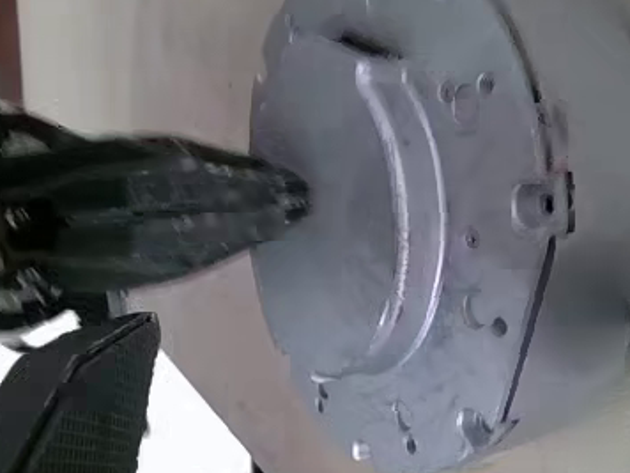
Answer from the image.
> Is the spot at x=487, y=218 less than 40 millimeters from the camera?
no
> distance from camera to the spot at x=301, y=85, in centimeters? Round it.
13 centimeters
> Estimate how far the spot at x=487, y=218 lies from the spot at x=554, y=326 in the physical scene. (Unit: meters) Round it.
0.02 meters
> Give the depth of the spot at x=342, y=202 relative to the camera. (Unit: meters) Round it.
0.12 meters
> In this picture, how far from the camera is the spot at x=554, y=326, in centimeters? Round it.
10 centimeters
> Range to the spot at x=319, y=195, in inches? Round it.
5 inches
